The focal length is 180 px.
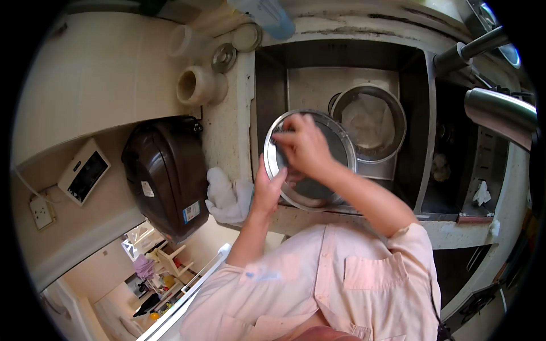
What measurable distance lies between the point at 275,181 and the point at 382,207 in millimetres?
201

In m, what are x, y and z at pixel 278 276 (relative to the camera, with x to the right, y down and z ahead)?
(0.004, 0.165, 0.246)

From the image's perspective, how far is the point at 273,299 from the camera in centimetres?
20.1

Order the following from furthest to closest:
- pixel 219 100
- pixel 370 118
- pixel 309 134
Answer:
pixel 370 118 > pixel 219 100 > pixel 309 134

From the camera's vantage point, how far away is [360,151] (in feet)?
1.624

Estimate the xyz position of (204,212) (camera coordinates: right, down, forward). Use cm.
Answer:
(-21.5, 11.5, 48.4)

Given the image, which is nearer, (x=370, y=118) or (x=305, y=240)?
(x=305, y=240)

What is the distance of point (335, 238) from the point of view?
308 millimetres

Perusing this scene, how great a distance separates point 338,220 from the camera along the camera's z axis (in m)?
0.397

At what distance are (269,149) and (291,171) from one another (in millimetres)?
61

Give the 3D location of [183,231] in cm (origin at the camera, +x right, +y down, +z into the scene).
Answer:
(-25.3, 15.5, 40.7)

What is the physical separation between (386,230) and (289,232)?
27.6 centimetres

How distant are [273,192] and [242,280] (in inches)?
6.59

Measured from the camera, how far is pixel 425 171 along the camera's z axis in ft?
0.948

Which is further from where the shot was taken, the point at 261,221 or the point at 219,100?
the point at 219,100

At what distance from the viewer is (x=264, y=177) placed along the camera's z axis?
329 millimetres

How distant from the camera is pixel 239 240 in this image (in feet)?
1.140

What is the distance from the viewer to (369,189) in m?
0.268

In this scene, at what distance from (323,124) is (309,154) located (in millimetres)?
149

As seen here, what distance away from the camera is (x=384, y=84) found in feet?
1.636

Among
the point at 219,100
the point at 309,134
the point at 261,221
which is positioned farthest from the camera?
the point at 219,100

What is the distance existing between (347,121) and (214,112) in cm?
39.7
